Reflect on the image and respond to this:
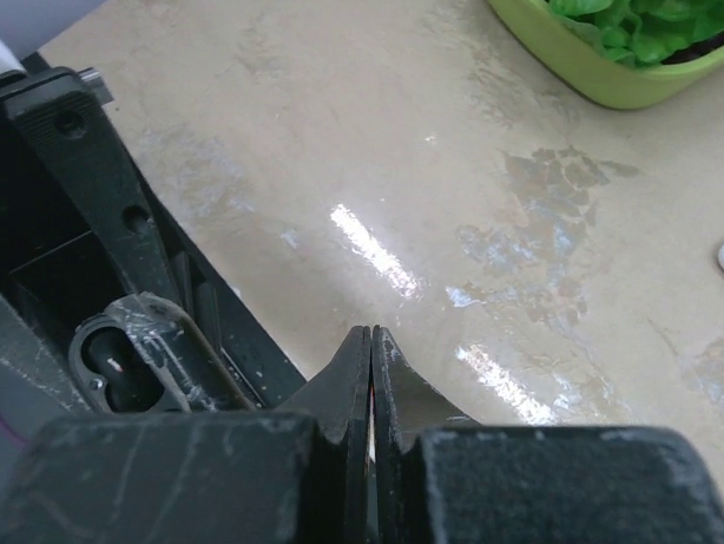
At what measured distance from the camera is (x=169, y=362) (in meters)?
0.13

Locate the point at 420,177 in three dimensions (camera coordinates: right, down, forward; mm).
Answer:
(54, -87, 430)

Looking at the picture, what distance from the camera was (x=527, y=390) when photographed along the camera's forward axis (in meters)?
0.36

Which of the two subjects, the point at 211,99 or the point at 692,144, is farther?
the point at 211,99

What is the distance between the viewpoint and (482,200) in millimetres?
414

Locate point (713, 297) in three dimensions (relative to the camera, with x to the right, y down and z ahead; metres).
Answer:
(0.282, 0.021, 0.359)

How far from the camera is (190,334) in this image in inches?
5.23

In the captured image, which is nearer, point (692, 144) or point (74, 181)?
point (74, 181)

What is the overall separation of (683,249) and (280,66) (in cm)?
42.4

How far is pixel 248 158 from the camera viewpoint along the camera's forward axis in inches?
18.19

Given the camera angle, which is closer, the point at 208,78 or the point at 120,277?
the point at 120,277

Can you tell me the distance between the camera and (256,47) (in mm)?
509

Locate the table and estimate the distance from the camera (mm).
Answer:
(485, 132), 436 mm

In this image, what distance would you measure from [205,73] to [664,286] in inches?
19.38

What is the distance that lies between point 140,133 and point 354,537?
513mm

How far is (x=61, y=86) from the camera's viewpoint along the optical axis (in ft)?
0.44

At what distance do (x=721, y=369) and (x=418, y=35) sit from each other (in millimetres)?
413

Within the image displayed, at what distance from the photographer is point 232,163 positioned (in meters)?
0.46
